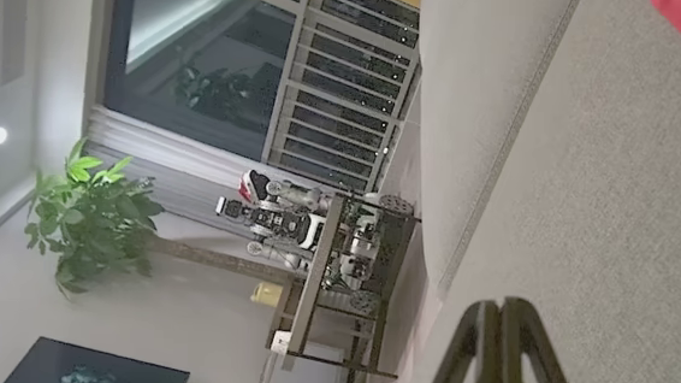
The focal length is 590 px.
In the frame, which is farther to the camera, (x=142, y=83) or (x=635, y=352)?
(x=142, y=83)

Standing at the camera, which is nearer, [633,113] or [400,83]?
[633,113]

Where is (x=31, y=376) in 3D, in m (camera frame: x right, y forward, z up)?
(-1.378, 3.080, -0.851)

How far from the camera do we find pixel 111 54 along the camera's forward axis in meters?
4.168

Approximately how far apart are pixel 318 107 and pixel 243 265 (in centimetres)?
111.6

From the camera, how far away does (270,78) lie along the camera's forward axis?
13.386 feet

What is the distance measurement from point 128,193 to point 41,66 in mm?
837

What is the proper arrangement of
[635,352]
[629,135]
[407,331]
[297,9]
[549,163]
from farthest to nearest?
[297,9] > [407,331] > [549,163] > [629,135] > [635,352]

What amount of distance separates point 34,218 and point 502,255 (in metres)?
3.973

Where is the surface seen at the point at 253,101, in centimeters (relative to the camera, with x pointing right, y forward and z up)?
(-53.9, 417.2, 58.0)

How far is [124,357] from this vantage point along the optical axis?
324.2 centimetres

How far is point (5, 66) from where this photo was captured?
12.127 feet

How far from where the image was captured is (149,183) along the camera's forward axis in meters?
4.204

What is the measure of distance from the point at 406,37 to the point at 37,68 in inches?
82.77

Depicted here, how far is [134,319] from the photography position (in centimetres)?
347.2

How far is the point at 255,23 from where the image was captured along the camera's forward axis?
393.1 cm

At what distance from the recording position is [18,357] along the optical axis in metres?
3.216

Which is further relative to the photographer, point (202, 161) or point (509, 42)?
point (202, 161)

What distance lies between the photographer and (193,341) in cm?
340.8

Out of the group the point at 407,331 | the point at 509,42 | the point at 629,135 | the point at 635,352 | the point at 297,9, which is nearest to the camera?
the point at 635,352

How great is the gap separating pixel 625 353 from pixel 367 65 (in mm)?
3786

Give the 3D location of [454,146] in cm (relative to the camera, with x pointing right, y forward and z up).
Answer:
(16.9, 88.8, 6.8)

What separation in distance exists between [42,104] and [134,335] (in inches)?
60.44
